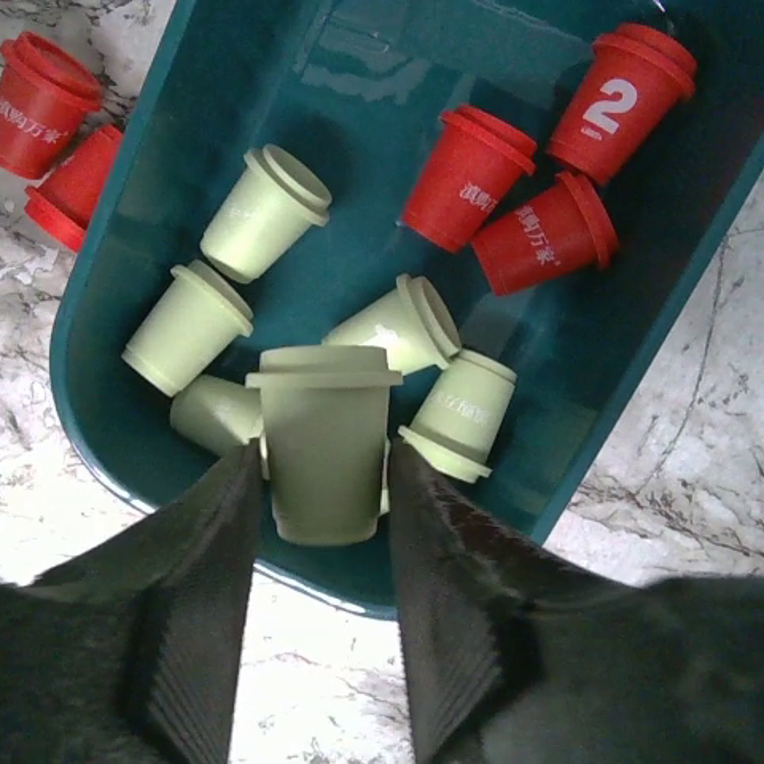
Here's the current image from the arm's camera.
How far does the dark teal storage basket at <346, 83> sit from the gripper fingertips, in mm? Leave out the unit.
154
